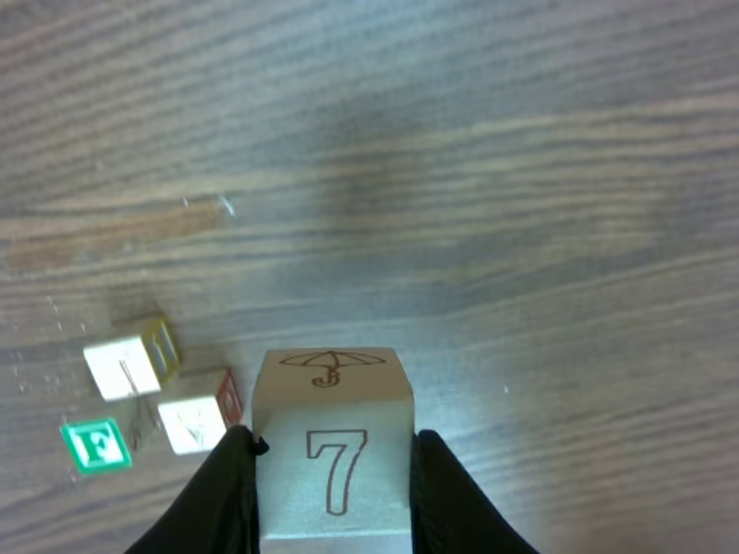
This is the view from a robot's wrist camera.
Q: What's the distance to the spot at (x=177, y=313) from the camera position? Answer in a sentence.
A: From the lens, the spot at (x=177, y=313) is about 259 mm away.
Q: What's the distance to the spot at (x=202, y=527) from the camera position? Answer in a sentence.
A: From the lens, the spot at (x=202, y=527) is about 61 mm away.
Q: What's the distance to the spot at (x=413, y=362) from the camera position? Answer in a sentence.
A: From the lens, the spot at (x=413, y=362) is about 270 mm away.
Q: What's the distance to the spot at (x=591, y=31) from the camera position? Answer in a sentence.
A: From the lens, the spot at (x=591, y=31) is about 220 mm away.
Q: What's the distance to the spot at (x=638, y=250) from the camera position? Answer in a sentence.
A: From the lens, the spot at (x=638, y=250) is about 252 mm away.
Q: What's the distance to the spot at (x=347, y=46) from the camera position? Answer in a sentence.
A: From the lens, the spot at (x=347, y=46) is about 221 mm away.
Q: What's the camera depth reading for the spot at (x=539, y=225)? Answer in a sentence.
A: The camera is separated from the spot at (x=539, y=225) by 248 mm.
